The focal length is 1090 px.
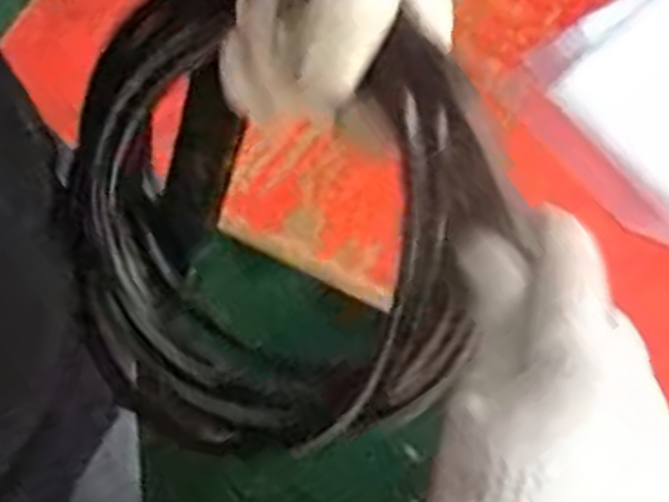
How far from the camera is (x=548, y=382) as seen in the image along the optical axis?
379 millimetres

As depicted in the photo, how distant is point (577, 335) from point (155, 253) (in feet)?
0.839

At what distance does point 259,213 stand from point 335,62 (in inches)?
16.63

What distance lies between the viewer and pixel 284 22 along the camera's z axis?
42.4cm

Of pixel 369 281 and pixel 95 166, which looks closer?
pixel 95 166

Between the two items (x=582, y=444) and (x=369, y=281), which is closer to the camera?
(x=582, y=444)

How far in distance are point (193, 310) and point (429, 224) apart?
19.2 centimetres

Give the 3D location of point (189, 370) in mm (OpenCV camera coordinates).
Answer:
(-70, 58, 529)

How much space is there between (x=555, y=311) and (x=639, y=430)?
5.0 centimetres

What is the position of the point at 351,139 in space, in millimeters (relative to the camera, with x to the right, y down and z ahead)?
(13, -86, 839)

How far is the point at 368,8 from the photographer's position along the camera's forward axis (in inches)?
16.23

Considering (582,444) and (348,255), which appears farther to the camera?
(348,255)

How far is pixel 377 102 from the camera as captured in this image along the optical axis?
1.386ft

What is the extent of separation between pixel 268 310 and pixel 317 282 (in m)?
0.042

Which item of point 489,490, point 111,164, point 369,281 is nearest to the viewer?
point 489,490

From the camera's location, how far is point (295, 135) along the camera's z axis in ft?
2.794

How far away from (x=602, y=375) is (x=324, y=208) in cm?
46.1

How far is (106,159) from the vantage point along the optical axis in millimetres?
500

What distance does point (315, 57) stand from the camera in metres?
0.408

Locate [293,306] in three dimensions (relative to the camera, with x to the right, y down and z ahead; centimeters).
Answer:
(-3.0, 4.0, 79.2)

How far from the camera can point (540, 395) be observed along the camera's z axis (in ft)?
1.234

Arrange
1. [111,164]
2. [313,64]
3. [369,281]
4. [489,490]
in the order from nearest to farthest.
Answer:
[489,490] < [313,64] < [111,164] < [369,281]

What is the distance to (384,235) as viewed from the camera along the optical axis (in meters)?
0.813
